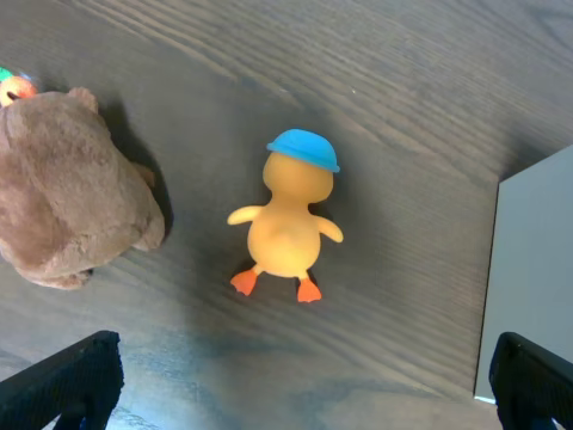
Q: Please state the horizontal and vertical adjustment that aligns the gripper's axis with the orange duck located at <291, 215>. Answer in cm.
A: Left: 0.6 cm; down: 4.1 cm
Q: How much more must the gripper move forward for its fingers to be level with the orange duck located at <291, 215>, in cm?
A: Approx. 16.0 cm
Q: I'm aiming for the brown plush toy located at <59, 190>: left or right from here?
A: Left
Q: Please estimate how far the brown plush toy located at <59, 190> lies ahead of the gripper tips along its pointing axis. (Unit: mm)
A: Approx. 106 mm
